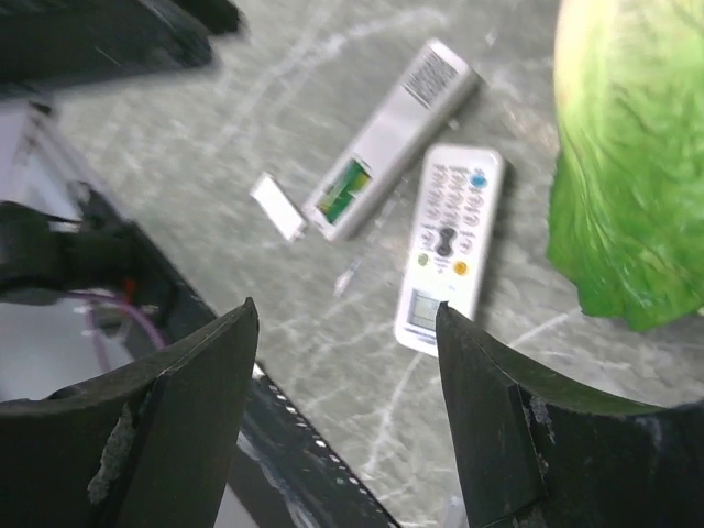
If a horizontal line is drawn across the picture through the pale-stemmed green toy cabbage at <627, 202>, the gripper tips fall below it.
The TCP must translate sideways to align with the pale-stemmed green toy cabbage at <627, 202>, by 108 mm right.
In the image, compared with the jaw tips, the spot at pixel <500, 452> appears lower.
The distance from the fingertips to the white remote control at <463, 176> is 147 mm.
